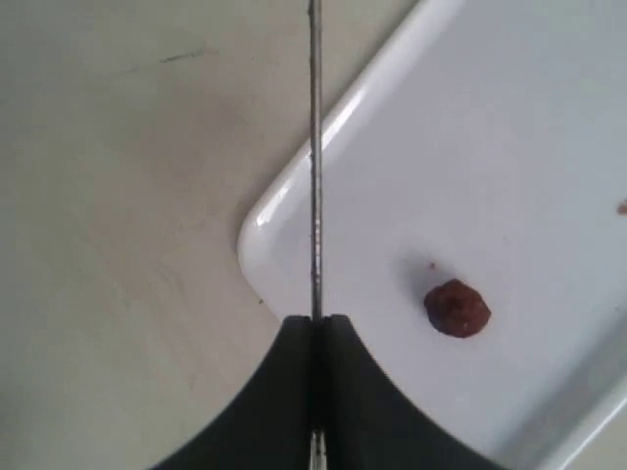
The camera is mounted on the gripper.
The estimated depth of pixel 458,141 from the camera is 247 millimeters.
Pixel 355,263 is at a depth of 257 millimeters.
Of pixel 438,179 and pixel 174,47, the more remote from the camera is pixel 174,47.
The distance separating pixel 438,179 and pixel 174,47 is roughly 246 millimeters.
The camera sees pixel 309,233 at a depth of 276 millimeters.
